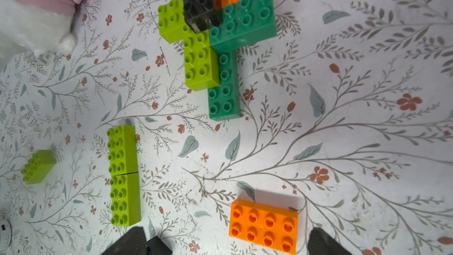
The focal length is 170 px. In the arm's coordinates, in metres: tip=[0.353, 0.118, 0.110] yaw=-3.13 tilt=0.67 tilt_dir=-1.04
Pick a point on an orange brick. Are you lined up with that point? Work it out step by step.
Orange brick: pixel (264, 227)
Spot straight below the gripper: (259, 203)
Gap right in the picture ≈ 0.006 m
Gap up in the picture ≈ -0.019 m
Picture right, in the arm's axes = (cos(yaw), sin(yaw)) = (cos(-3.13), sin(-3.13)) = (-1.000, -0.012)
Picture up, in the arm's axes = (-sin(yaw), cos(yaw)) = (0.012, -1.000)
Move = gap right · picture right + gap up · picture up = 0.006 · (-1.000, -0.012) + (-0.019) · (0.012, -1.000) = (-0.006, 0.019) m
New position = tip + move = (0.353, 0.118) + (-0.006, 0.019) = (0.347, 0.137) m
Distance to move = √((-0.006)² + 0.019²) = 0.01992 m
Lined up (within 0.02 m)? 0.01992 < 0.02, so yes
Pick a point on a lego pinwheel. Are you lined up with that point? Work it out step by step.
Lego pinwheel: pixel (211, 43)
Spot straight below the gripper: (259, 203)
Gap right in the picture ≈ -0.038 m
Gap up in the picture ≈ 0.148 m
Picture right, in the arm's axes = (cos(yaw), sin(yaw)) = (cos(-3.13), sin(-3.13)) = (-1.000, -0.012)
Picture up, in the arm's axes = (-sin(yaw), cos(yaw)) = (0.012, -1.000)
Move = gap right · picture right + gap up · picture up = -0.038 · (-1.000, -0.012) + 0.148 · (0.012, -1.000) = (0.040, -0.148) m
New position = tip + move = (0.353, 0.118) + (0.040, -0.148) = (0.393, -0.030) m
Distance to move = √(0.040² + (-0.148)²) = 0.153 m
Lined up (within 0.02 m)? 0.153 ≥ 0.02, so no
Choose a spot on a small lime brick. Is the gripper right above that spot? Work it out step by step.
Small lime brick: pixel (37, 166)
Spot straight below the gripper: (259, 203)
Gap right in the picture ≈ -0.405 m
Gap up in the picture ≈ 0.028 m
Picture right, in the arm's axes = (cos(yaw), sin(yaw)) = (cos(-3.13), sin(-3.13)) = (-1.000, -0.012)
Picture up, in the arm's axes = (-sin(yaw), cos(yaw)) = (0.012, -1.000)
Move = gap right · picture right + gap up · picture up = -0.405 · (-1.000, -0.012) + 0.028 · (0.012, -1.000) = (0.405, -0.023) m
New position = tip + move = (0.353, 0.118) + (0.405, -0.023) = (0.758, 0.095) m
Distance to move = √(0.405² + (-0.023)²) = 0.406 m
Lined up (within 0.02 m)? 0.406 ≥ 0.02, so no
